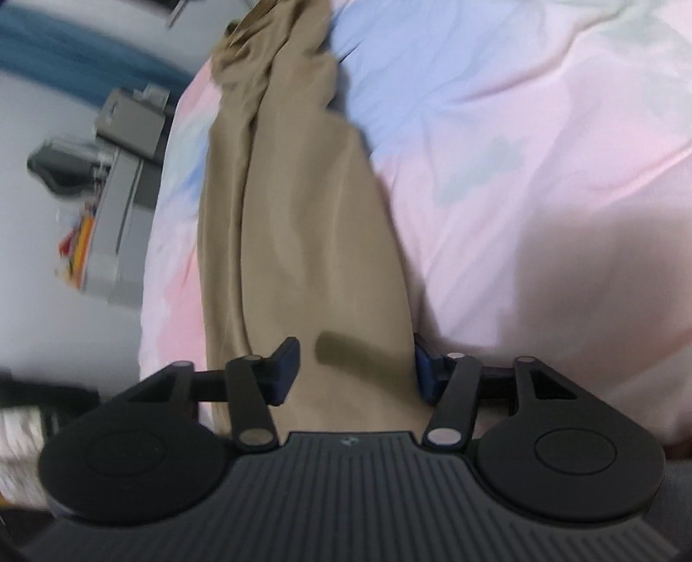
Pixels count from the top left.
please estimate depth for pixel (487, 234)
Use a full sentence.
Relative to the camera, pixel (487, 234) sits at a depth of 0.14 meters.
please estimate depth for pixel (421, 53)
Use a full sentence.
Relative to the camera, pixel (421, 53) sits at a depth of 0.19 meters.
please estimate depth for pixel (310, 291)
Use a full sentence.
Relative to the camera, pixel (310, 291) sits at a depth of 0.18 meters.
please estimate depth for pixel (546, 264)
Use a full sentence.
Relative to the camera, pixel (546, 264) sits at a depth of 0.12 meters.
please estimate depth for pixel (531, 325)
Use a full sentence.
Relative to the camera, pixel (531, 325) sits at a depth of 0.12 meters.
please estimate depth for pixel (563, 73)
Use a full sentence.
Relative to the camera, pixel (563, 73) sits at a depth of 0.12 meters.
